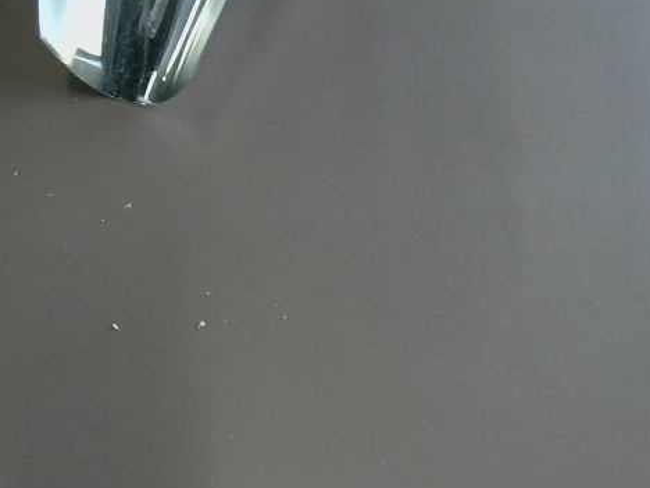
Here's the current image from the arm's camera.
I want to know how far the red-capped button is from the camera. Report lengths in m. Not in frame
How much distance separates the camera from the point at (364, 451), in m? About 0.292 m
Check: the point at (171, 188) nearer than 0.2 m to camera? No
